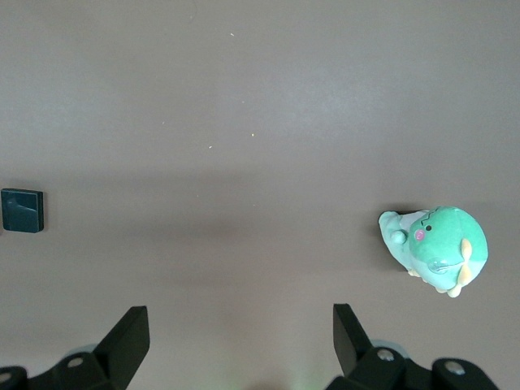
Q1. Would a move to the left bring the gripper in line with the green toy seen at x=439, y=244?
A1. no

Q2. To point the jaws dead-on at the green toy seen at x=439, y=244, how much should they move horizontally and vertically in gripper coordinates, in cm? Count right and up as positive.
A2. (26.5, -4.0)

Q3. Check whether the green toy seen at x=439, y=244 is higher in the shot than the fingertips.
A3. yes

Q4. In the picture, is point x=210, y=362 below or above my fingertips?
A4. below

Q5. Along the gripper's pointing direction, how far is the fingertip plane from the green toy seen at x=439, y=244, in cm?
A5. 27.3

